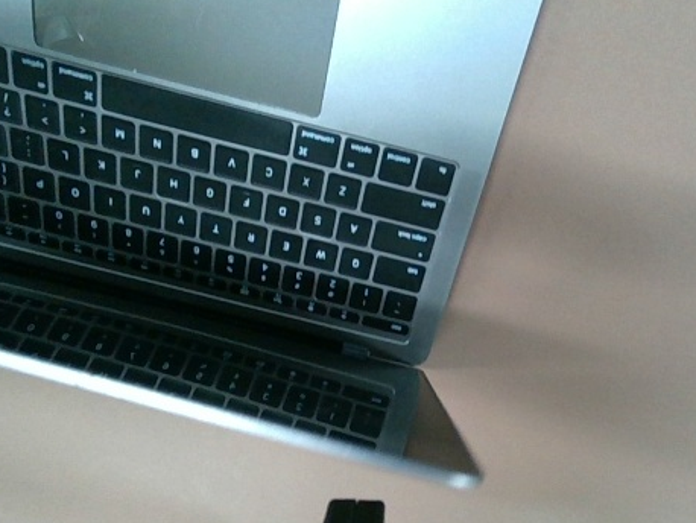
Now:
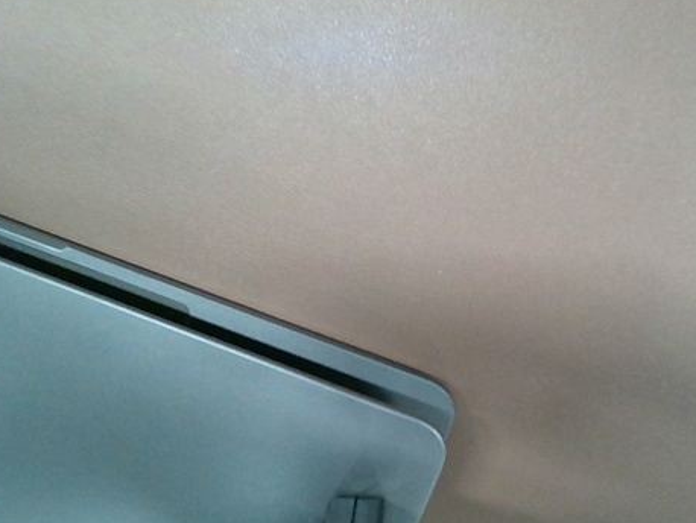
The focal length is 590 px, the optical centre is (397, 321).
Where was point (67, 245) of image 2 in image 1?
out of view
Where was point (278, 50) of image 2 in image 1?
out of view
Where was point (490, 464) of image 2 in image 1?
[571, 21]
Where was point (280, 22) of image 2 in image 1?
out of view
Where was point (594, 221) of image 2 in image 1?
out of view
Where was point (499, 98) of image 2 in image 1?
out of view
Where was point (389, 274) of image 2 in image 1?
out of view
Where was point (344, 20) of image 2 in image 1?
out of view
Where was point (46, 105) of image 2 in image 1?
out of view
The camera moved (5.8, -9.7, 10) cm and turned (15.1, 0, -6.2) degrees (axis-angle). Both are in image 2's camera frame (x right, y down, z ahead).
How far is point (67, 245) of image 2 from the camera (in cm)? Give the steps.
In image 1: out of view, so can't triangulate
Estimated depth ≈ 17.5 cm
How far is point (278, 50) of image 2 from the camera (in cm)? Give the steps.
In image 1: out of view, so can't triangulate
Estimated depth ≈ 16.2 cm
